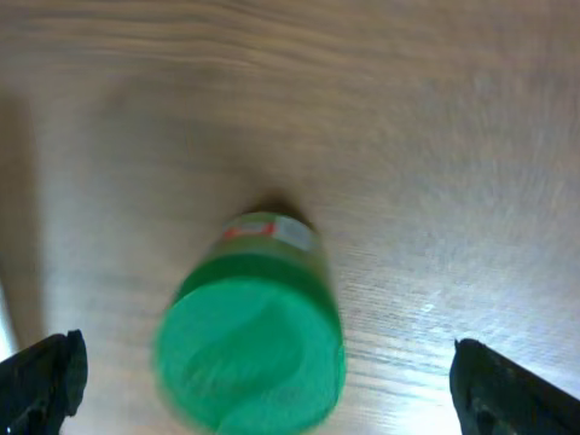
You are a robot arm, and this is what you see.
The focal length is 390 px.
What depth would a depth sensor at the camera report for point (383, 202)? Give it in m. Return JSON.
Answer:
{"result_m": 0.197}
Not the pixel distance, the real one: how far is point (262, 265) from point (364, 257)? Give it in m. Return JSON.
Answer:
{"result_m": 0.086}
What's the depth to point (550, 375)? Give it in m. Return JSON.
Answer:
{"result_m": 0.222}
Determine the distance from point (550, 375) to point (564, 74). Give it in m. Return JSON.
Answer:
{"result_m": 0.155}
Give me the direct distance from point (47, 268) to point (383, 202). Give it in m. Return JSON.
Answer:
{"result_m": 0.188}
What's the depth of point (47, 268) in this frame? Give it in m. Return JSON.
Answer:
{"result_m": 0.212}
